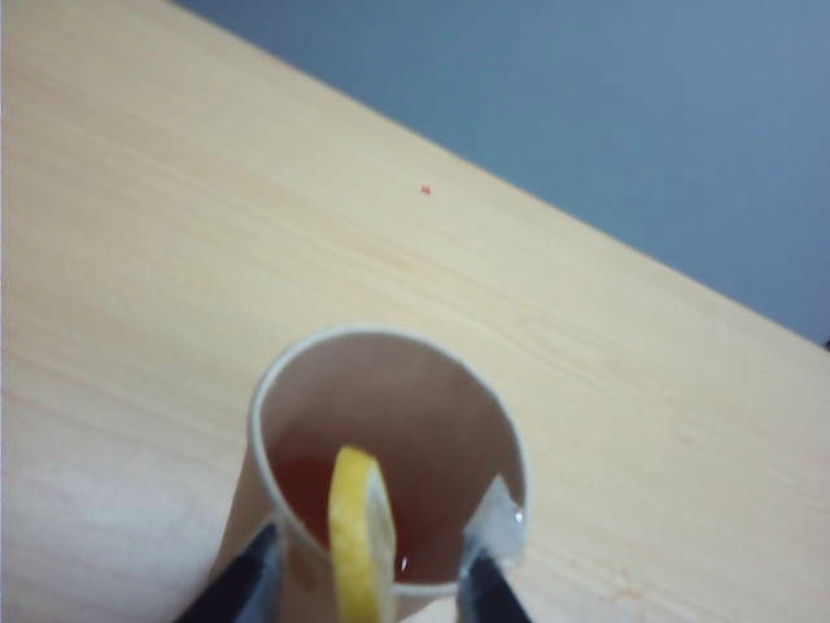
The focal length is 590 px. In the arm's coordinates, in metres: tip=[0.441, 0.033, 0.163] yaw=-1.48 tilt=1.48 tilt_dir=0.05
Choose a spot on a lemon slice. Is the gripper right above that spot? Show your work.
Lemon slice: pixel (361, 532)
Going straight down, the gripper lands at: (365, 554)
Error right in the picture ≈ -0.002 m
Error up in the picture ≈ 0.003 m
Picture right, in the arm's axes = (cos(yaw), sin(yaw)) = (cos(-1.48), sin(-1.48)) = (0.091, -0.996)
Picture up, in the arm's axes = (-sin(yaw), cos(yaw)) = (0.996, 0.091)
Move = error right * picture right + error up * picture up = -0.002 * (0.091, -0.996) + 0.003 * (0.996, 0.091) = (0.003, 0.002) m
Target = tip + move = (0.441, 0.033) + (0.003, 0.002) = (0.444, 0.035) m
Distance to move = sqrt(0.003^2 + 0.002^2) = 0.004 m
Lined up (within 0.02 m)? 0.004 < 0.02, so yes
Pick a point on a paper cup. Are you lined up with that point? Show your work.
Paper cup: pixel (391, 443)
Going straight down, the gripper lands at: (365, 554)
Error right in the picture ≈ 0.022 m
Error up in the picture ≈ 0.077 m
Picture right, in the arm's axes = (cos(yaw), sin(yaw)) = (cos(-1.48), sin(-1.48)) = (0.091, -0.996)
Picture up, in the arm's axes = (-sin(yaw), cos(yaw)) = (0.996, 0.091)
Move = error right * picture right + error up * picture up = 0.022 * (0.091, -0.996) + 0.077 * (0.996, 0.091) = (0.079, -0.015) m
Target = tip + move = (0.441, 0.033) + (0.079, -0.015) = (0.520, 0.018) m
Distance to move = sqrt(0.079^2 + (-0.015)^2) = 0.080 m
Lined up (within 0.02 m)? 0.080 >= 0.02, so no
